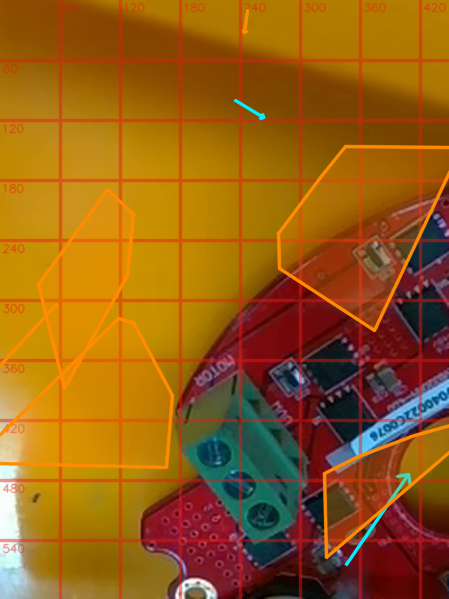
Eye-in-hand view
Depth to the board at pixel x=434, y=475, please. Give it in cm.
10.6 cm

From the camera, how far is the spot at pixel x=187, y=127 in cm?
8.8 cm

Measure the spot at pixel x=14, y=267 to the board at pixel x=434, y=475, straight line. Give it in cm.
6.4 cm

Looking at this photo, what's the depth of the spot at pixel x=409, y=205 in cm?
9.2 cm

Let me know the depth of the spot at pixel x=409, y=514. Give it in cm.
10.3 cm

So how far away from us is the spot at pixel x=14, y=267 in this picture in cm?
9.4 cm

